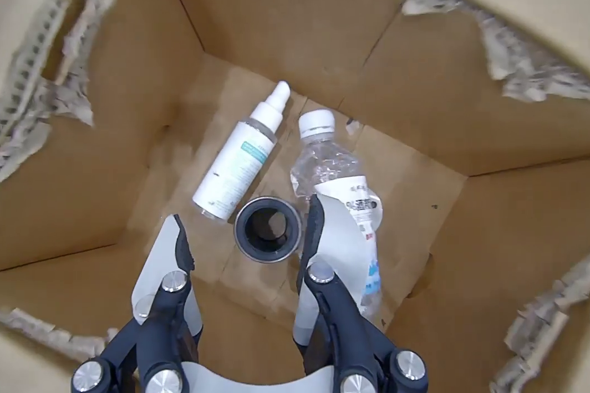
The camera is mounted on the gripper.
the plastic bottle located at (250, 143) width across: 3.8 cm.
